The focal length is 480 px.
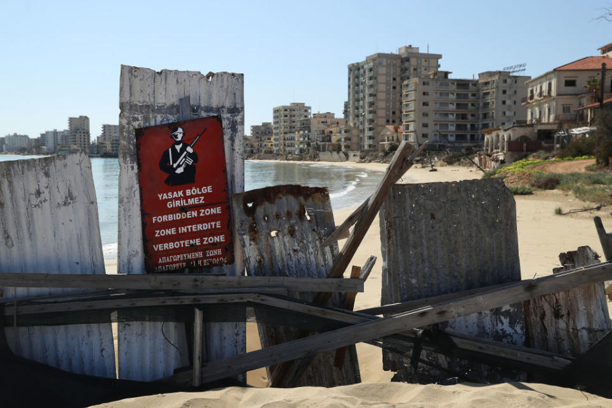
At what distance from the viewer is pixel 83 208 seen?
10.1ft

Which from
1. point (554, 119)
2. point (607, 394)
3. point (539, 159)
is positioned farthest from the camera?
point (554, 119)

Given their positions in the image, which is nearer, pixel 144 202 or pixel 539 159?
pixel 144 202

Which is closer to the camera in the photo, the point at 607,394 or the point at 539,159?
the point at 607,394

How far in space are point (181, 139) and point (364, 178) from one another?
172 ft

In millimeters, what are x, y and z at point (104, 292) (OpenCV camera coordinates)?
(-1231, 541, 2941)

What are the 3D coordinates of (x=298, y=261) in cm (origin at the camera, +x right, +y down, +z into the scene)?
(-5, 38, 320)

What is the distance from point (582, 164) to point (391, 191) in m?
34.4

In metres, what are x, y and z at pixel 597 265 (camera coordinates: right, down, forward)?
(1.76, 0.37, 2.89)

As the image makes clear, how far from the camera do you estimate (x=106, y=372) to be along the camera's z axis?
308 cm

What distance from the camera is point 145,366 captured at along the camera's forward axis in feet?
10.1

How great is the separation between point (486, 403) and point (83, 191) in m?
2.66

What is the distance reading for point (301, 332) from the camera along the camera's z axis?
3.07 meters

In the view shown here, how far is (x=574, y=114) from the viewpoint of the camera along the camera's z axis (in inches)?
2249

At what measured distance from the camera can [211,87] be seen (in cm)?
327

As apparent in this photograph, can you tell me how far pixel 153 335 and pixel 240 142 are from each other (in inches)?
54.6

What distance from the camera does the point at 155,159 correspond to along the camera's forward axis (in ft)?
10.3

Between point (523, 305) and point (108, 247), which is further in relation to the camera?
point (108, 247)

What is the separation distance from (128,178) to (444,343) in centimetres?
221

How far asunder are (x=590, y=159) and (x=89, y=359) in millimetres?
38215

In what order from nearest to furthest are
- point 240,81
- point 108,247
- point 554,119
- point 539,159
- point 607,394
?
1. point 607,394
2. point 240,81
3. point 108,247
4. point 539,159
5. point 554,119

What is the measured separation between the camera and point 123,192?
312 cm

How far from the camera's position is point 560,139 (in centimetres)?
4862
